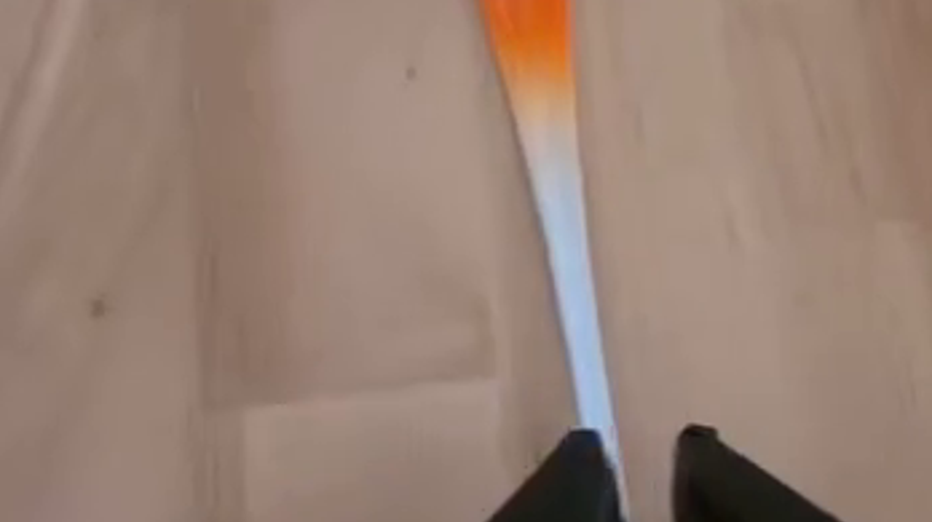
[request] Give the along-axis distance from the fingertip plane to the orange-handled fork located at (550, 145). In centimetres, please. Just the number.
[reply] 5.1
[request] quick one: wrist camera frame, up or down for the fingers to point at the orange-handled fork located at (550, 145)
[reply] up
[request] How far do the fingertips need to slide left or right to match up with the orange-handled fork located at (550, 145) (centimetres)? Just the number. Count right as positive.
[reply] -1.3
